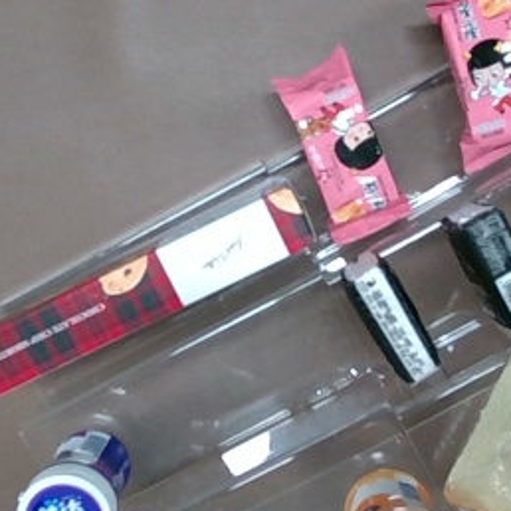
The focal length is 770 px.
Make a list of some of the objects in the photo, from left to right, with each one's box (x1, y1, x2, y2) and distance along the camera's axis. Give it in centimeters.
pink snack packet: [271, 46, 410, 244]; 51.0 cm
small black box: [343, 252, 440, 384]; 44.7 cm

